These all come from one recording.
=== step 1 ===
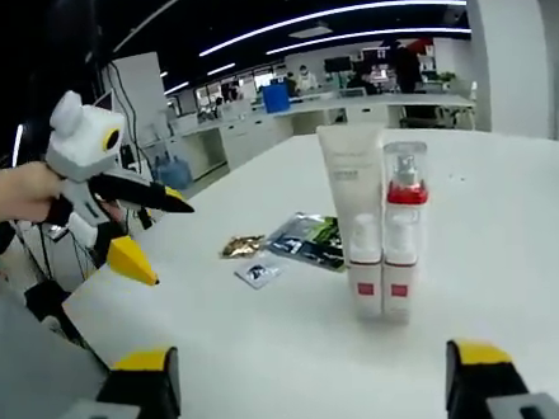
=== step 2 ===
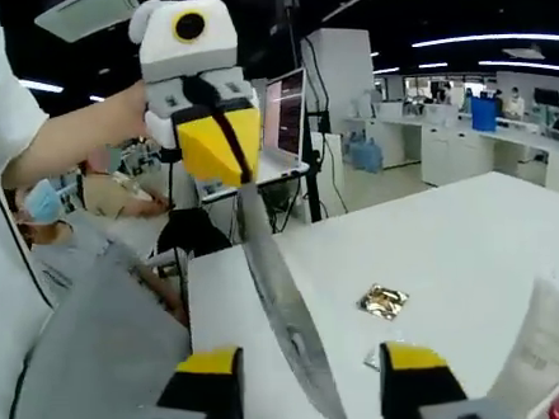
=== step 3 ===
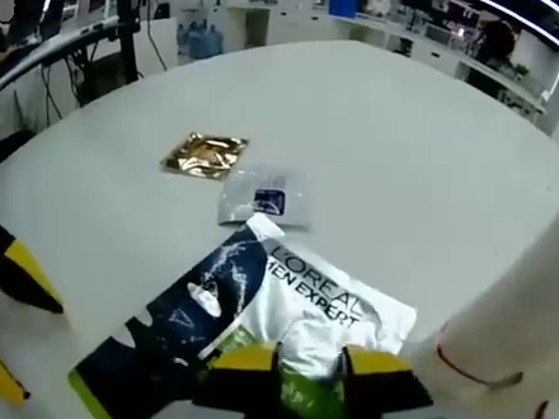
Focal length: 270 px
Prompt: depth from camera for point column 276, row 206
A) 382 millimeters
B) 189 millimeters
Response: B

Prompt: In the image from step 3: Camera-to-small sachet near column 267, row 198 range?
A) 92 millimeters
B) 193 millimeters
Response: B

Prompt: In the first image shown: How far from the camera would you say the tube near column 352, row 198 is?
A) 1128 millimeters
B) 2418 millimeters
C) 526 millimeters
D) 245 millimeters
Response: D

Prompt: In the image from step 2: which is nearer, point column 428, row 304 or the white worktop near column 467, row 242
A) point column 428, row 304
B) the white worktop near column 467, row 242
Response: A

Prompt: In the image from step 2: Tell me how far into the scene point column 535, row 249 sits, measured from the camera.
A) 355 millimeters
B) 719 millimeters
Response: A

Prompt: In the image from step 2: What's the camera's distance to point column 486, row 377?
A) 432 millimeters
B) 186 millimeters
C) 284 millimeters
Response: B

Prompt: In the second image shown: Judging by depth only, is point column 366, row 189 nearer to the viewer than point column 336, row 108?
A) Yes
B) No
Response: A

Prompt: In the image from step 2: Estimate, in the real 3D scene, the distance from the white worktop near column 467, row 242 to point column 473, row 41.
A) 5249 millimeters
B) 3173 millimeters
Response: A

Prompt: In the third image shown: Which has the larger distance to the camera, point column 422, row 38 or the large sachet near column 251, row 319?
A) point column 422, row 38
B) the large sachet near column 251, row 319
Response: A

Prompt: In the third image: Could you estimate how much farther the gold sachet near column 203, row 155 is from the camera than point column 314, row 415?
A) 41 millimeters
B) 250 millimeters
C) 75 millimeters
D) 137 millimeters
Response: D

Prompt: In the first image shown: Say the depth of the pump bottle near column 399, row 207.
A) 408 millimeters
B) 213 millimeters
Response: B

